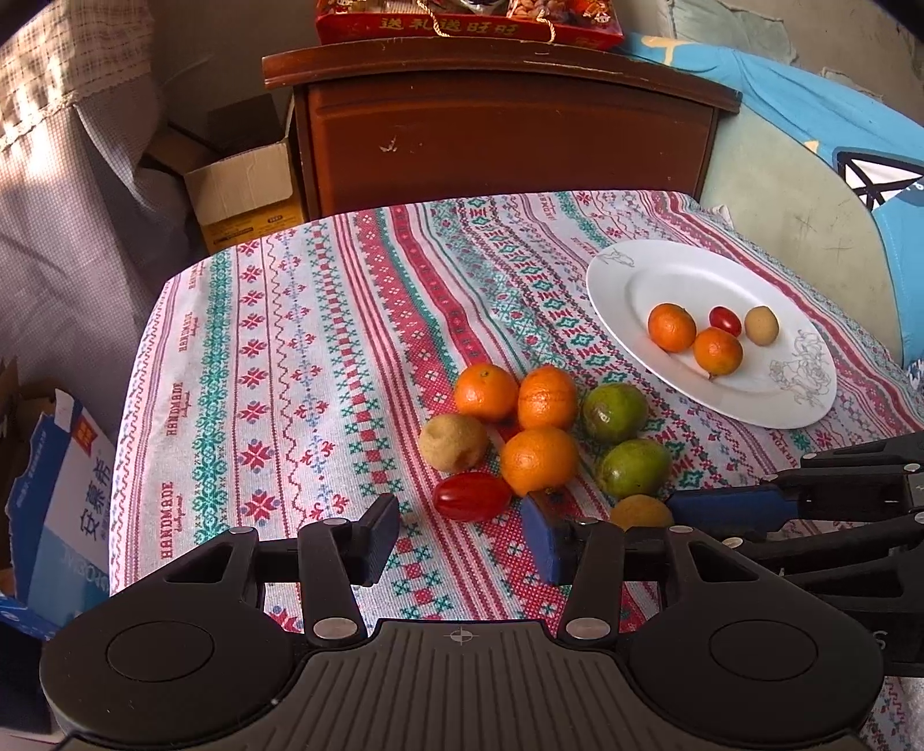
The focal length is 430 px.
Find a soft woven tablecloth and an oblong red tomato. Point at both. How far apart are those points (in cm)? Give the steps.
Soft woven tablecloth: at (301, 359), depth ≈ 23.7 cm
Oblong red tomato: at (472, 495), depth ≈ 16.6 cm
Difference across the image ≈ 11.5 cm
Depth difference = 23.7 - 16.6 = 7.1 cm
Distance = √(difference across the image² + depth difference²) = √(11.5² + 7.1²) = 13.5 cm
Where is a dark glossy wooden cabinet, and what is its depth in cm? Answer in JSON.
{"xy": [509, 138], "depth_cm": 33.5}
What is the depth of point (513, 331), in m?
0.253
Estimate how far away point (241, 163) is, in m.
0.374
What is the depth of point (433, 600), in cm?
14.9
